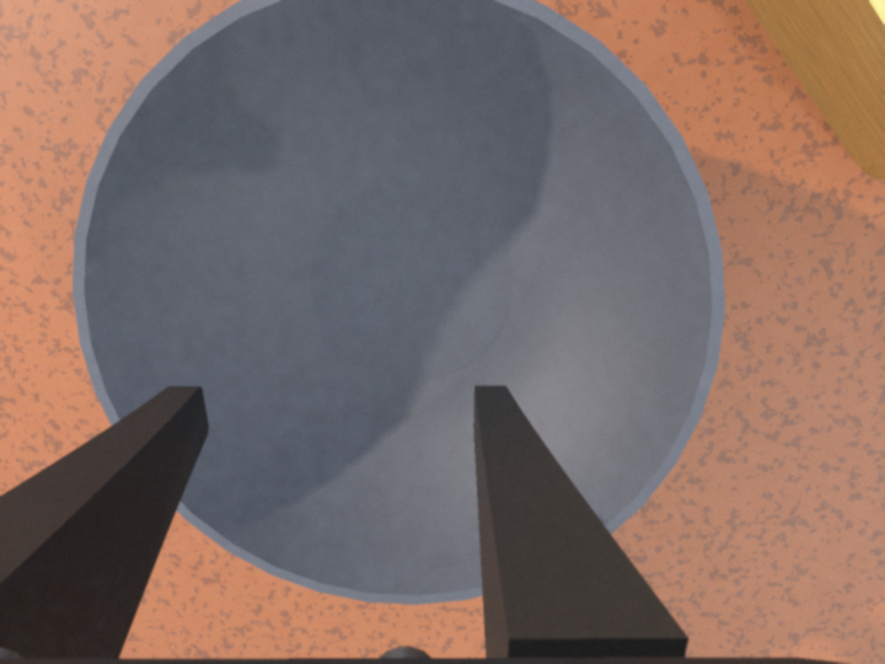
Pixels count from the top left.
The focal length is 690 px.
Input: For this frame, decide whether the end effector is aligned with the spot at pixel (70, 257) to within 4.1 centimetres. True or false?
Output: false
Input: How far to go forward till I'm level with the bowl at (397, 276)?
Output: 8.8 centimetres
Input: For the hand to aim right at the spot at pixel (465, 567), up or down according to its camera?
Output: down
Input: Along the tool's pointing axis, how far past the tip is the spot at pixel (751, 229)?
Output: 8.8 centimetres
Input: How far in the gripper's pointing direction does the spot at pixel (465, 567) lie beyond the fingertips?
Output: 3.4 centimetres
Input: How big is the sideways gap from the hand to the bowl at (397, 276), and which way?
Output: right: 0.6 centimetres
